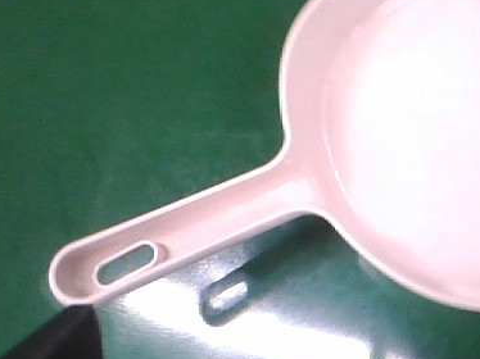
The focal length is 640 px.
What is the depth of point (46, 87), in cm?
43.2
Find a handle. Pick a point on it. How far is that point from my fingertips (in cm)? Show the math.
Where the fingertips would meet: at (297, 342), depth: about 12.0 cm
Handle: at (173, 236), depth: about 29.6 cm
Ahead = object depth - fingertip depth = 29.6 - 12.0 = 17.6 cm
Right of the fingertips: about -5.7 cm
Down from the fingertips: about -0.5 cm
Straight-line distance = sqrt(ahead^2 + right^2 + down^2) = sqrt(17.6^2 + (-5.7)^2 + (-0.5)^2) = 18.5 cm
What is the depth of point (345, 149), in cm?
36.4
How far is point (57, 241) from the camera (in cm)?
39.7
